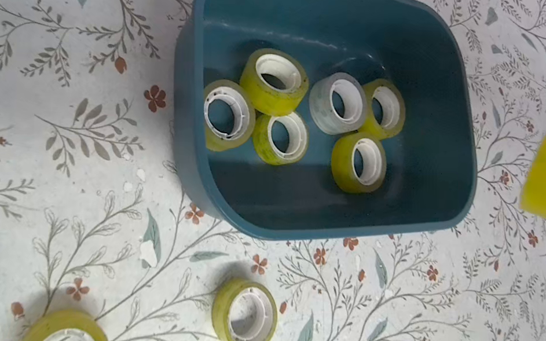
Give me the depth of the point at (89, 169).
23.7 cm
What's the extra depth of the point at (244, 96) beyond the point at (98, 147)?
4.4 cm
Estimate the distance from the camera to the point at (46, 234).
21.9 cm
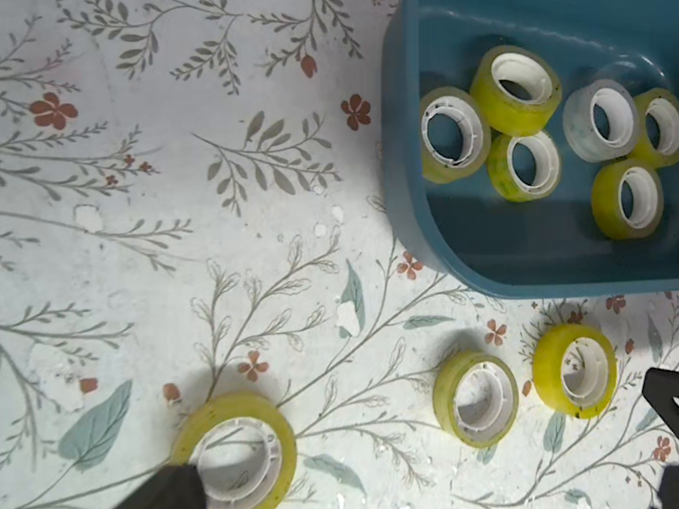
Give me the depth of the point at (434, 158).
25.9 cm
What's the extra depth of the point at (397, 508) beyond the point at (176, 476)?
16.9 cm
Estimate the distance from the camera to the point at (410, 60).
20.3 cm
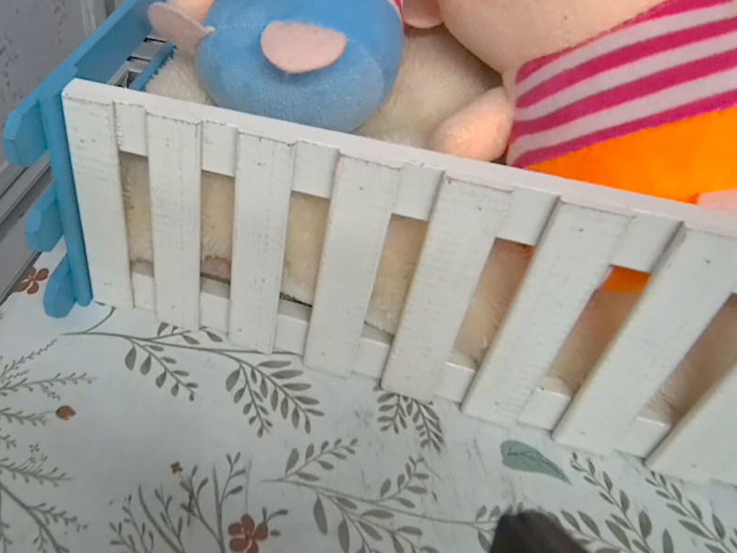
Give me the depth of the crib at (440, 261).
21.4 cm
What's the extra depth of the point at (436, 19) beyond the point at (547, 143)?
4.1 cm
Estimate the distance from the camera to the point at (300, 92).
23.6 cm
